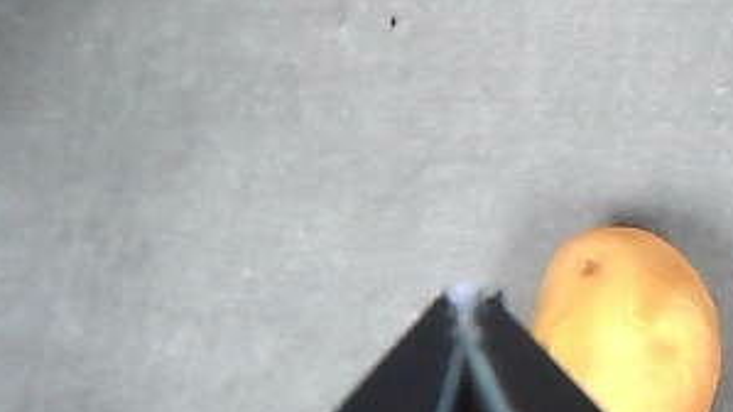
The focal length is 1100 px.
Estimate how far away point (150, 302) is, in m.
0.471
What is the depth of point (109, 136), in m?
0.500
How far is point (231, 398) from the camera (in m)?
0.448
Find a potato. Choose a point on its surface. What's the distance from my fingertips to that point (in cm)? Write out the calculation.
Where the fingertips would meet: pixel (475, 320), depth ≈ 13.4 cm
Potato: pixel (633, 344), depth ≈ 34.6 cm
Forward = object depth − fingertip depth = 34.6 − 13.4 = 21.2 cm
Right of the fingertips ≈ 4.9 cm
Down from the fingertips ≈ 4.8 cm
Distance = √(forward² + right² + down²) = √(21.2² + 4.9² + 4.8²) = 22.3 cm
